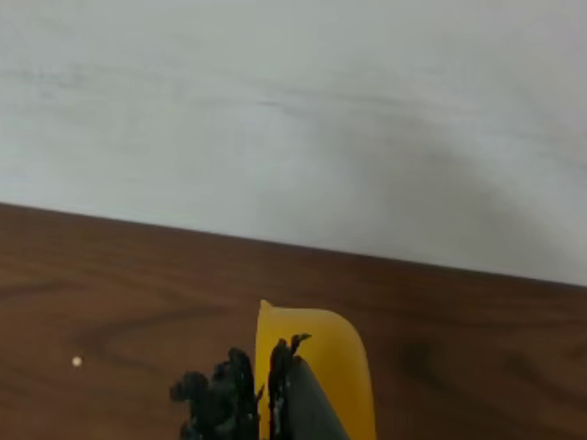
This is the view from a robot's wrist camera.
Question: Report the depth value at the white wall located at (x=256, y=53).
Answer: 32.3 cm

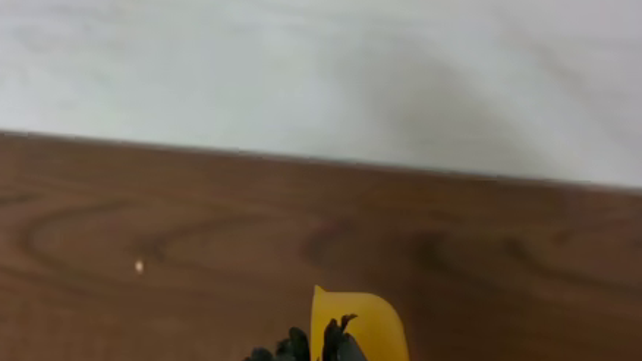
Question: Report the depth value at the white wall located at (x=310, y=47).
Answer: 34.1 cm

